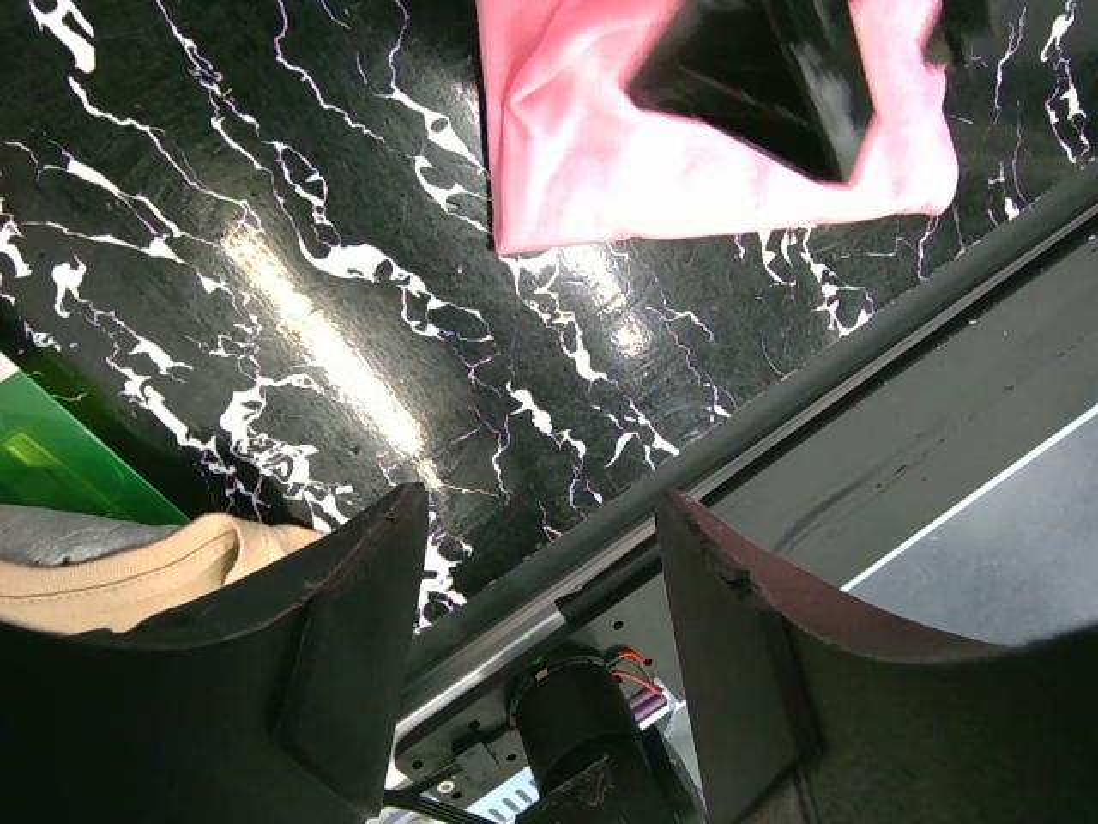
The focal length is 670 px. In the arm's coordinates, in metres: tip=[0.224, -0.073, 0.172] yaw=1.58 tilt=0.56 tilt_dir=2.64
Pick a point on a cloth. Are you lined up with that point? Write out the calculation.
Cloth: at (589, 167)
Where the gripper would land: (438, 328)
Offset right in the image ≈ 0.063 m
Offset up in the image ≈ 0.066 m
Image right, in the arm's axes = (cos(yaw), sin(yaw)) = (cos(1.58), sin(1.58)) = (-0.009, 1.000)
Image up, in the arm's axes = (-sin(yaw), cos(yaw)) = (-1.000, -0.009)
Move = offset right × image right + offset up × image up = 0.063 × (-0.009, 1.000) + 0.066 × (-1.000, -0.009) = (-0.067, 0.062) m
Goal = tip + move = (0.224, -0.073) + (-0.067, 0.062) = (0.157, -0.011) m
Distance to move = √((-0.067)² + 0.062²) = 0.091 m
Lined up (within 0.02 m)? 0.091 ≥ 0.02, so no
